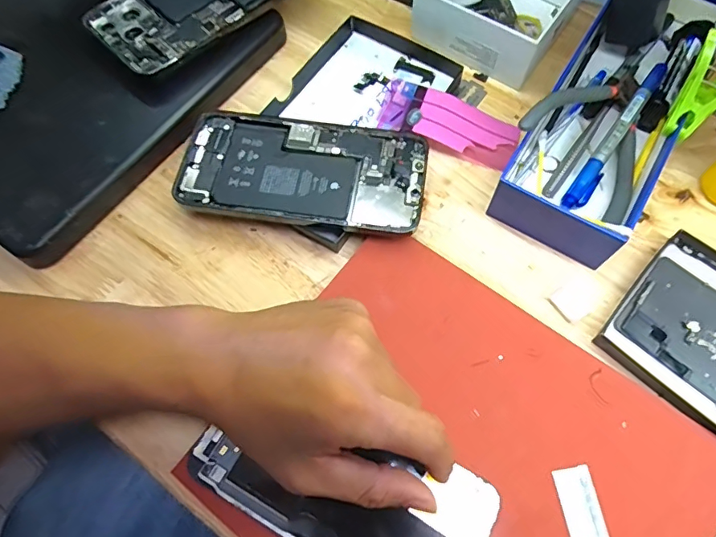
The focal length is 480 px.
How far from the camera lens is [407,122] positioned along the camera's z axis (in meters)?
0.338

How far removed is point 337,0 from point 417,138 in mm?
158

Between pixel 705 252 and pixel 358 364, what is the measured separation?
0.835 feet

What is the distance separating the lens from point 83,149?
12.80 inches

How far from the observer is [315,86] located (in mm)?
372

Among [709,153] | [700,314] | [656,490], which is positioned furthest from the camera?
[709,153]

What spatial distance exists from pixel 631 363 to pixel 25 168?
1.319 feet

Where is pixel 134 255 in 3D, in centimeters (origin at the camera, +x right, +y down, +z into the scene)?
(-14.7, -0.9, 32.3)

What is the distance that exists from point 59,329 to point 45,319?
0.013 m

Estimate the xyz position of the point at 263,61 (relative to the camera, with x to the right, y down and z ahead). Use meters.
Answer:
(-0.072, -0.160, 0.375)

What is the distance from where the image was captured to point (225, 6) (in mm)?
354

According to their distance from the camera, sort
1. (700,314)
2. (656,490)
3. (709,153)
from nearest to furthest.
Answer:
(656,490) → (700,314) → (709,153)

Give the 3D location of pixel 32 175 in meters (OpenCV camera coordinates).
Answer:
(-0.211, -0.060, 0.321)

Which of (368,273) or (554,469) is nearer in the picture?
(554,469)

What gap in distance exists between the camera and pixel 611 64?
0.375 m

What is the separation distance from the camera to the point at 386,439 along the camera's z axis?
0.629 feet

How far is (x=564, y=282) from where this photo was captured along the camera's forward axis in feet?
1.006

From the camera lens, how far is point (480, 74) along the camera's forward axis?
373 mm

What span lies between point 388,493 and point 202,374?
0.326 ft

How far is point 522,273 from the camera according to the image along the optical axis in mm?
312

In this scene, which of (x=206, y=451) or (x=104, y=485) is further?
(x=104, y=485)

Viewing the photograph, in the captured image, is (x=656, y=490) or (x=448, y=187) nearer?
(x=656, y=490)

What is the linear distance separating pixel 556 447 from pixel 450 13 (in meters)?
0.306
